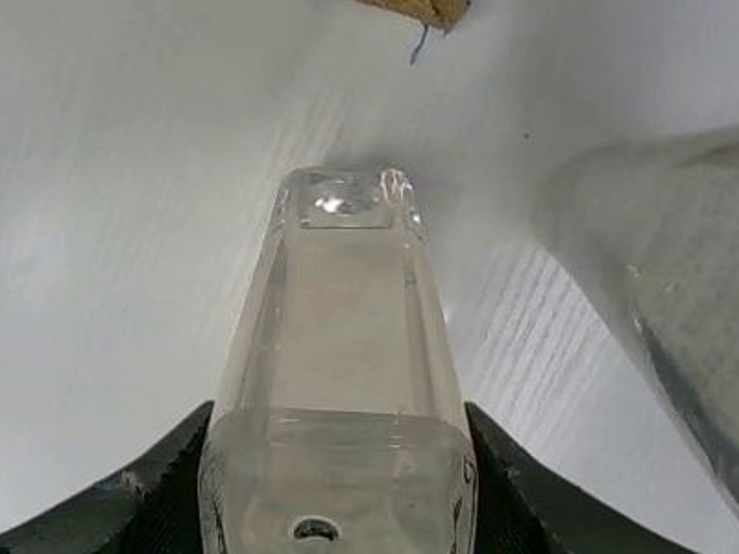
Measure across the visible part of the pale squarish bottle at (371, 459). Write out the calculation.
True span ≈ 4.2 cm
Edge pixels: (202, 459), (473, 459)
Span in pixels = 473 - 202 = 271 px
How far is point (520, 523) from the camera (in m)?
0.089
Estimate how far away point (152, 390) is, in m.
0.312
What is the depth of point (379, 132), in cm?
27.7
